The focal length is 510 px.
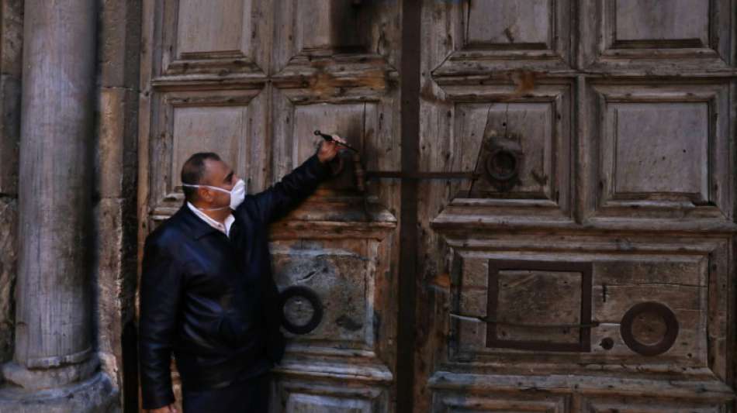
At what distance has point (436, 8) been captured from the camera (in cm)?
241

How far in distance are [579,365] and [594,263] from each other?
0.46 m

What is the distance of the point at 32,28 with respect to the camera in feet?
7.75

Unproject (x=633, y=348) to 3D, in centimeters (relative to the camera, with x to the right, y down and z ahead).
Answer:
(117, 63, 225)

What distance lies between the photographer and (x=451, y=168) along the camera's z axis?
2363 millimetres

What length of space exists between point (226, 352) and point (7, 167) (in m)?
1.40

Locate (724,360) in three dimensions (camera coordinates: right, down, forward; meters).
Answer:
(1.56, 0.67, 2.22)

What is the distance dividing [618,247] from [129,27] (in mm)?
2558

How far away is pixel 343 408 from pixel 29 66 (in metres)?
2.17

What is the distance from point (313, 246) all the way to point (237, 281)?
463 millimetres

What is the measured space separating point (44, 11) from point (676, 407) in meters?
3.36

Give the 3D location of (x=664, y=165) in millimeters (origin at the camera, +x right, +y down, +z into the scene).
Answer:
(1306, -181, 2244)

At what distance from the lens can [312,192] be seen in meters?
2.38

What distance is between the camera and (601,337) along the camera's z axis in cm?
227

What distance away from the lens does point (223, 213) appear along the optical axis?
2.15 metres

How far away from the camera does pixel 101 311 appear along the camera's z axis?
2494mm

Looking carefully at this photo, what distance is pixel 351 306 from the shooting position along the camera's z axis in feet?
7.91

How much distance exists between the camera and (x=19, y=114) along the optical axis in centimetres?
242
